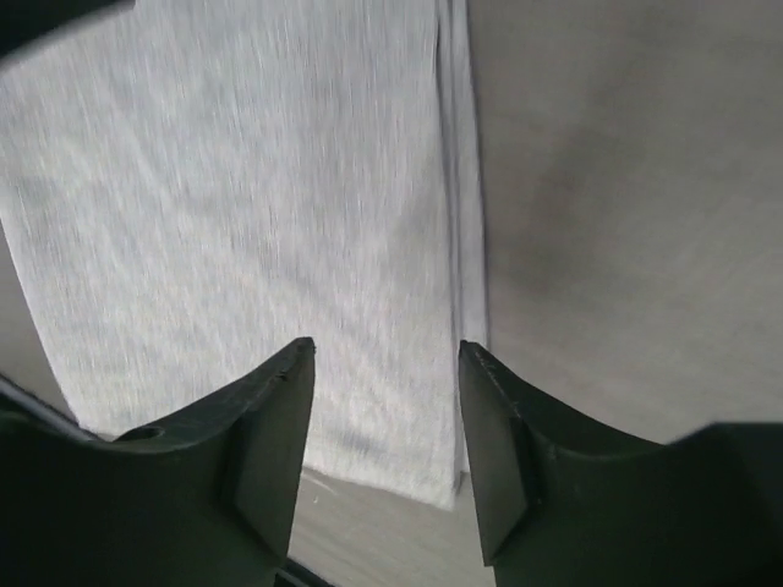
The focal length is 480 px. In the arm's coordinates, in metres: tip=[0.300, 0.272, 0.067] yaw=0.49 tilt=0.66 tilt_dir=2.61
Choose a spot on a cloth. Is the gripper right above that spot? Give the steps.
Cloth: at (237, 177)
Spot straight below the gripper: (431, 303)
Gap right in the image ≈ -0.088 m
Gap up in the image ≈ 0.046 m
Image right, in the arm's axes = (cos(yaw), sin(yaw)) = (cos(0.49), sin(0.49)) = (0.882, 0.471)
Image up, in the arm's axes = (-sin(yaw), cos(yaw)) = (-0.471, 0.882)
Move = gap right × image right + gap up × image up = -0.088 × (0.882, 0.471) + 0.046 × (-0.471, 0.882) = (-0.099, -0.001) m
Goal = tip + move = (0.300, 0.272) + (-0.099, -0.001) = (0.201, 0.271) m
Distance to move = √((-0.099)² + (-0.001)²) = 0.099 m
Lined up (within 0.02 m)? 0.099 ≥ 0.02, so no
